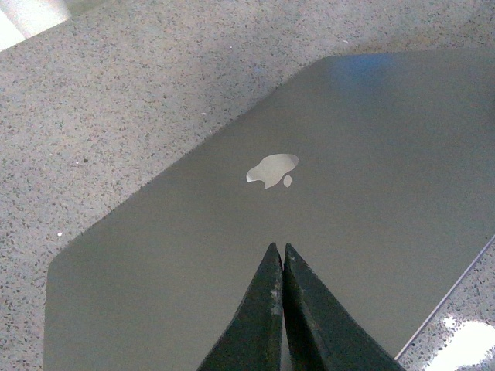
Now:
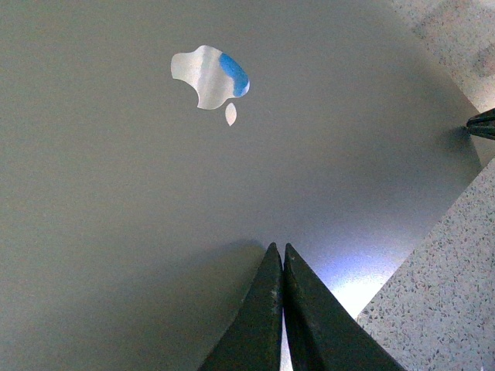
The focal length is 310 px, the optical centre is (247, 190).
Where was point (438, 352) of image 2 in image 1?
out of view
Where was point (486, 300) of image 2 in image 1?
out of view
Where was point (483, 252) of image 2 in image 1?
out of view
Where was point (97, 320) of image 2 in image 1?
out of view
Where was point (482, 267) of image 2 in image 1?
out of view
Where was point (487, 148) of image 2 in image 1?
out of view
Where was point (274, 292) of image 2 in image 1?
on the gripper
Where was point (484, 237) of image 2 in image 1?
out of view
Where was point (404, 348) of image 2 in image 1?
out of view
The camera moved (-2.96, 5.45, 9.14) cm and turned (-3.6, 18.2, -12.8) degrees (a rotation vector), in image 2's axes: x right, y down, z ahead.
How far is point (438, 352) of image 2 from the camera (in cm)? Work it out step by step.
Same point in image 1: out of view, so can't triangulate
Depth ~ 18.2 cm
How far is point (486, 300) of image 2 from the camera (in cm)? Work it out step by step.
Same point in image 1: out of view, so can't triangulate
Depth ~ 21.0 cm
